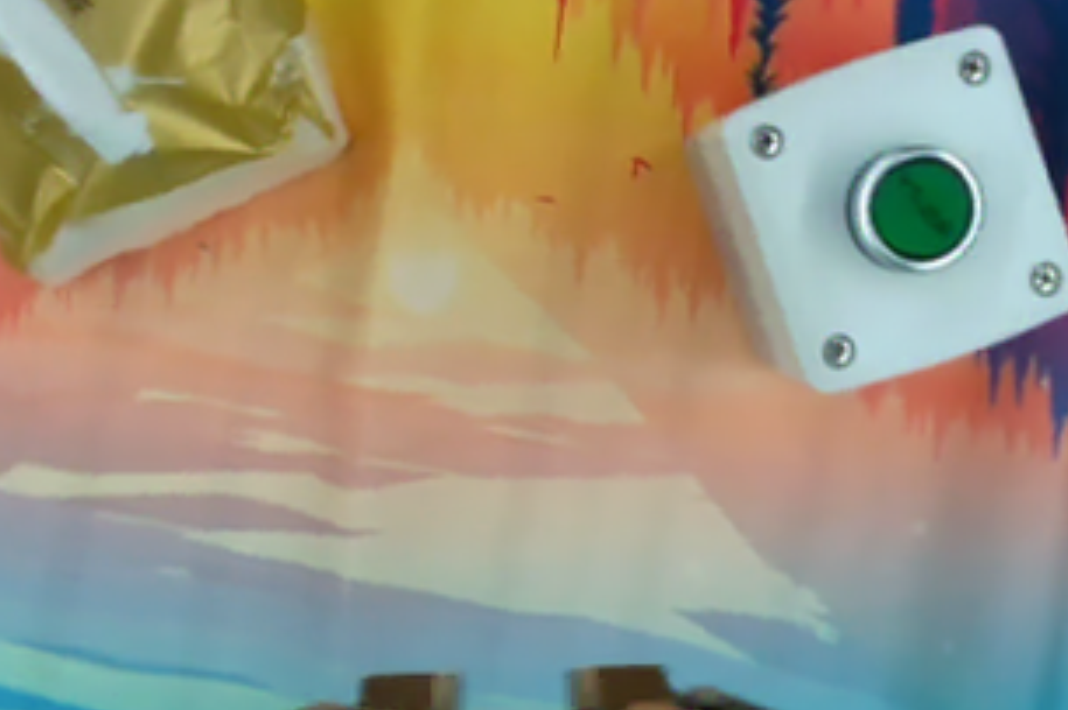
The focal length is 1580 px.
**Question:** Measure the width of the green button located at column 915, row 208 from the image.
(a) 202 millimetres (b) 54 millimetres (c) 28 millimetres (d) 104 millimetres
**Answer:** (c) 28 millimetres

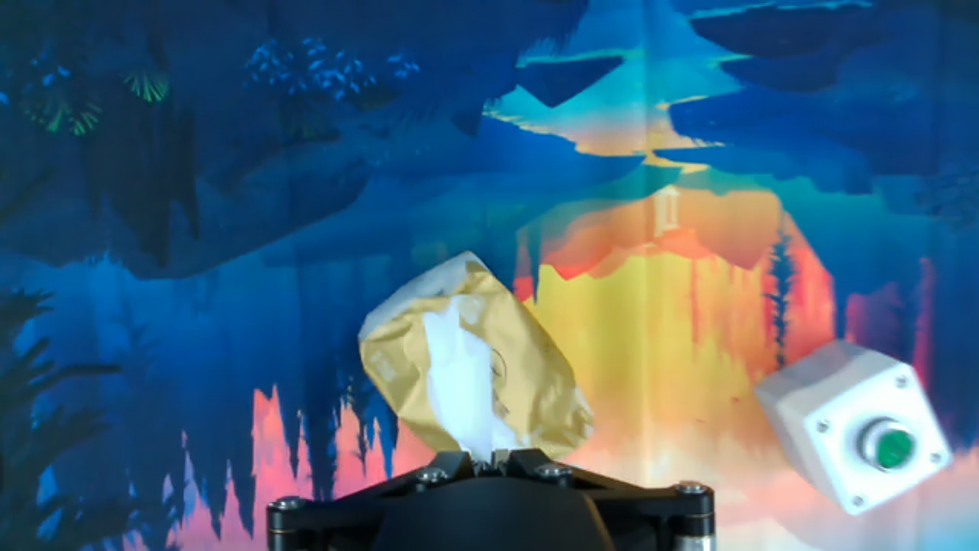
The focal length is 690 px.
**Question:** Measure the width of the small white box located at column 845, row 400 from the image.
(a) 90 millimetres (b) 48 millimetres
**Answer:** (a) 90 millimetres

